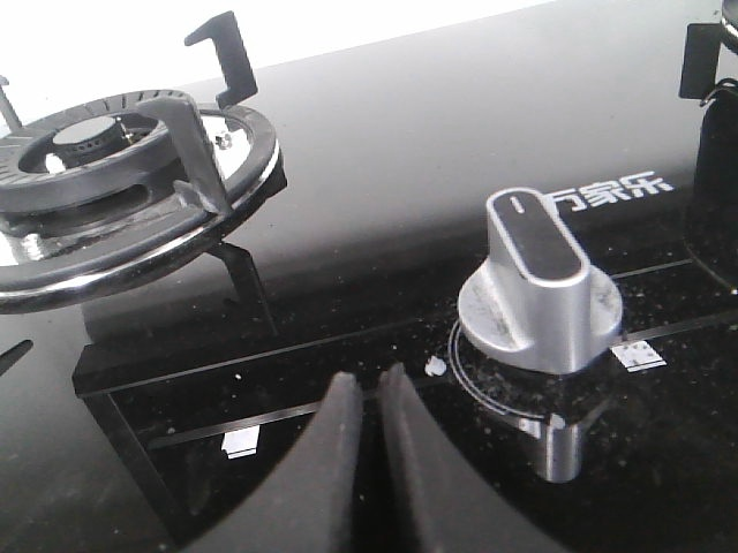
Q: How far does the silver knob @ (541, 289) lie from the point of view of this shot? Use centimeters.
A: Approx. 13.1 cm.
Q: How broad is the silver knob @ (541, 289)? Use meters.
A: Approx. 0.039 m.
